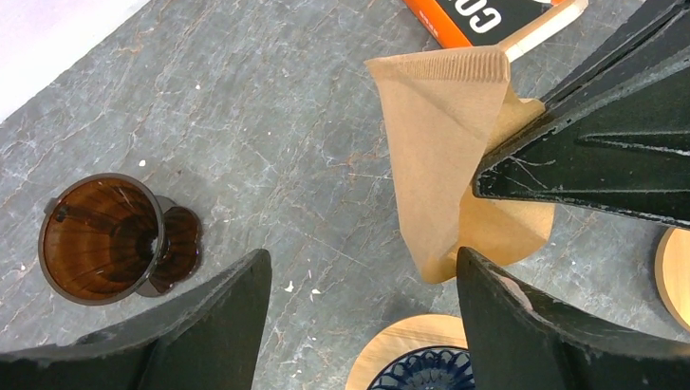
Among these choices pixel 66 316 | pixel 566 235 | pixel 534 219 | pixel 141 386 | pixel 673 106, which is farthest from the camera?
pixel 66 316

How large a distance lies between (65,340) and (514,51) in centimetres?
51.7

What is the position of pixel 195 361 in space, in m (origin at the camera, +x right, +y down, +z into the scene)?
(-0.030, 0.034, 0.084)

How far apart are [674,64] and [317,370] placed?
34.8 centimetres

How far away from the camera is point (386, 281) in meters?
0.375

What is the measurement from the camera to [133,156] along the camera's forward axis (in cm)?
43.7

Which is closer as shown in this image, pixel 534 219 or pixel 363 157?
pixel 534 219

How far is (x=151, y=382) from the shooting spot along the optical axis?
67 millimetres

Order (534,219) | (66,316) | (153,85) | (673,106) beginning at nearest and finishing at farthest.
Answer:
(673,106) → (534,219) → (66,316) → (153,85)

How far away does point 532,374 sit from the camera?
0.077 meters

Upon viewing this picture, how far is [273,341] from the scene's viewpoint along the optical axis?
1.239ft

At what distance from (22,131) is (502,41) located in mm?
501

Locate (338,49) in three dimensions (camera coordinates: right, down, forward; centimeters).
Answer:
(-0.6, -15.1, 43.1)

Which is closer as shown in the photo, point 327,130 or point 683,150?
point 683,150

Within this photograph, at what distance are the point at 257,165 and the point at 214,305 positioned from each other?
0.331 m

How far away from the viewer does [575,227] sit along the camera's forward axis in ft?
1.187

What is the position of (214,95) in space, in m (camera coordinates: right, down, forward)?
(-0.135, -0.104, 0.439)

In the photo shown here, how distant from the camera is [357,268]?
38.1 centimetres

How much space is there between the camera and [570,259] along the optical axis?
35.6 cm

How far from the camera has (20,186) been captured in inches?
17.63

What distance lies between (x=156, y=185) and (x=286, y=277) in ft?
0.545

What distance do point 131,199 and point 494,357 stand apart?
347 mm

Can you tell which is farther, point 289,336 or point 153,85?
point 153,85
